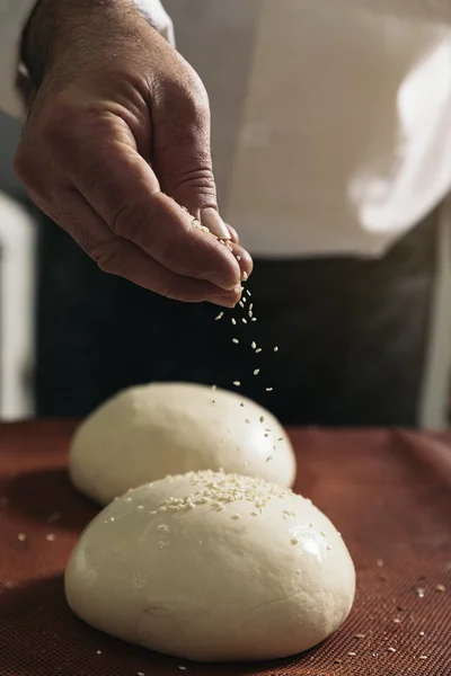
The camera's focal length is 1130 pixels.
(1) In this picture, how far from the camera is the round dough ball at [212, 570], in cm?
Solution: about 44.0 centimetres
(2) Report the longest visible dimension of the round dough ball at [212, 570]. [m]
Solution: about 0.113 metres
